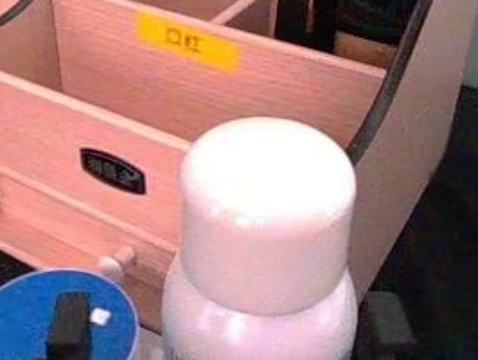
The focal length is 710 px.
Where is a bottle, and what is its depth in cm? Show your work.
Location: (259, 299)
Opposite edges: (165, 288), (355, 293)
Span in pixels = sqrt((355 - 165)^2 + (293 - 288)^2) = 190 px
Real span: about 4.0 cm
Distance = focal length * real span / span in pixels = 710 * 4.0 / 190 = 14.9 cm
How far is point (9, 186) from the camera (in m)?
0.32
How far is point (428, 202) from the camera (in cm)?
35.0
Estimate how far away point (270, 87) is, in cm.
27.7
